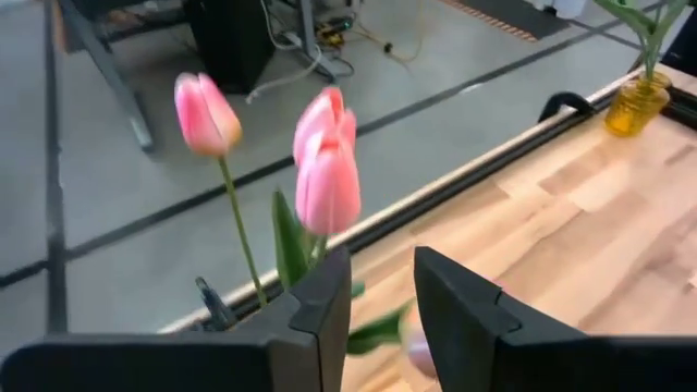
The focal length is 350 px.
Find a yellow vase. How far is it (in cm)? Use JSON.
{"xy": [643, 98], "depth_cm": 58.3}
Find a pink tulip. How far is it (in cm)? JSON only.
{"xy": [211, 130], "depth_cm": 20.1}
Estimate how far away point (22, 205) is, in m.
1.71
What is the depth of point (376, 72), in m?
2.37
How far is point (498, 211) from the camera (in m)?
0.53
